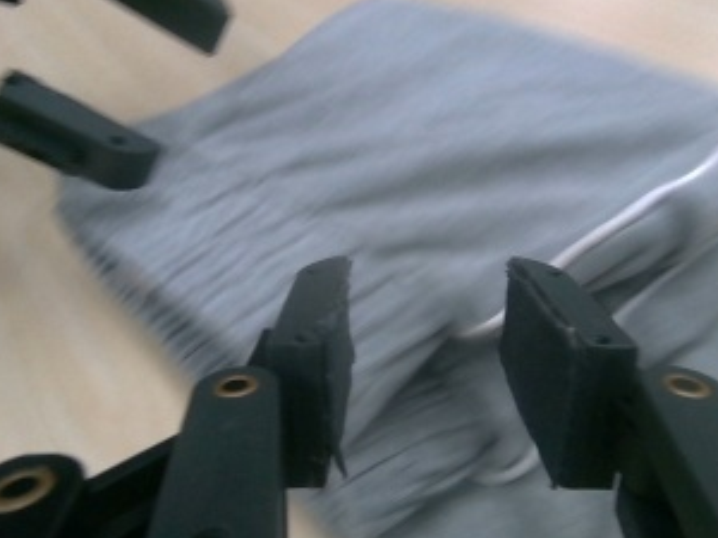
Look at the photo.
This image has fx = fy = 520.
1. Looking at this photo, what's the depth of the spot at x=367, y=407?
I'd say 15.0 centimetres.
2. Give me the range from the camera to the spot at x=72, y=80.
Close to 28.1 centimetres.
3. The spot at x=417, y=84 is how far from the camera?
It's about 23.5 centimetres away.
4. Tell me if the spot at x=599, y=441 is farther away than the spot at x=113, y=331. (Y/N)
N.
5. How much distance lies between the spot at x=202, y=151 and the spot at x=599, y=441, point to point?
20.7 centimetres or so.
